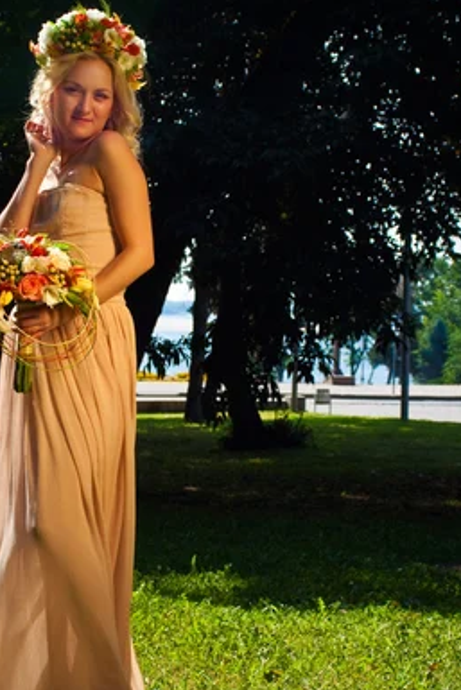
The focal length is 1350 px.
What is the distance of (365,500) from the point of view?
16.0 m

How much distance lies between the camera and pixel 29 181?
17.3 feet

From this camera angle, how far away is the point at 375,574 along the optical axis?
32.2 feet

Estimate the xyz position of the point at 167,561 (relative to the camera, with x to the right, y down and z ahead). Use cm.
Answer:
(-48, 166, 1024)

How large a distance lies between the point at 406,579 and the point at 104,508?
484cm

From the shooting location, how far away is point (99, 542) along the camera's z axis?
16.7 feet

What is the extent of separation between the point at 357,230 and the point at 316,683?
37.1ft

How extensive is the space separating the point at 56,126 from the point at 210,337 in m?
15.0

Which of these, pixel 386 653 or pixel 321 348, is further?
pixel 321 348

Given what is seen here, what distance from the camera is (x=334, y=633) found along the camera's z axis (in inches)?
286

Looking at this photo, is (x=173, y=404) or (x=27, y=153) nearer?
(x=27, y=153)

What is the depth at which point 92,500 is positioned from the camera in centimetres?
508

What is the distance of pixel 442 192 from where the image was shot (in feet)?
58.7

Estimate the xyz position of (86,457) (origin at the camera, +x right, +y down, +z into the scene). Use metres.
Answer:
(-0.54, 0.42, 5.05)

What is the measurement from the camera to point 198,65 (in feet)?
53.7

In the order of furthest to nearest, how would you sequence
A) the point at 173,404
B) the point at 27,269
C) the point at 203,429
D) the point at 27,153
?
the point at 173,404
the point at 203,429
the point at 27,153
the point at 27,269

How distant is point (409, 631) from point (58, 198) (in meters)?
3.48

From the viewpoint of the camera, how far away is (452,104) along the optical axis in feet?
54.7

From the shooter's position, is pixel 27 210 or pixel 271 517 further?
pixel 271 517

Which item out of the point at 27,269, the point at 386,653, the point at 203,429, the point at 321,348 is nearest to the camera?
the point at 27,269

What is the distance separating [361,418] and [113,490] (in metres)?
32.2

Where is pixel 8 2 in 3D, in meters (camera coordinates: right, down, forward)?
(-2.41, -3.71, 14.62)

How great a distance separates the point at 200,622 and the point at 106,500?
8.40 feet
